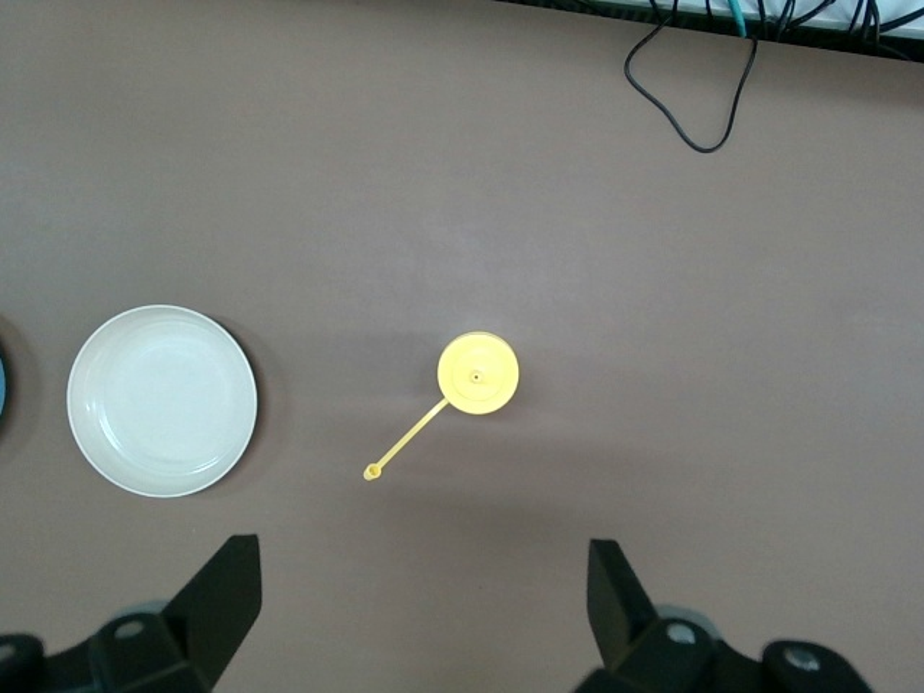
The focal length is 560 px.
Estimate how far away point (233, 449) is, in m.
0.577
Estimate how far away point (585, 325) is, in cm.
58.2
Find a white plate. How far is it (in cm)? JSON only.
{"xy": [162, 389], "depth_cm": 58.6}
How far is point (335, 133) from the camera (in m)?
0.584
